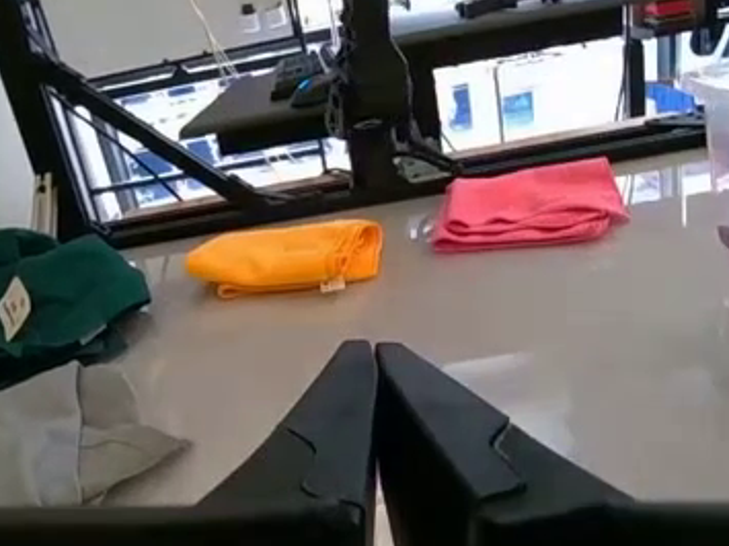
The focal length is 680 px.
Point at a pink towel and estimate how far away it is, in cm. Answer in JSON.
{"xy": [553, 204], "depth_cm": 62.0}
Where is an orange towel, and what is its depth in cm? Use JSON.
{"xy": [315, 255], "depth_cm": 57.2}
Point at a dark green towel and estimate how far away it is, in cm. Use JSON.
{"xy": [83, 282], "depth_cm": 54.1}
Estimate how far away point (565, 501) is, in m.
0.060
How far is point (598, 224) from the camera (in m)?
0.572
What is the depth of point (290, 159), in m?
1.048
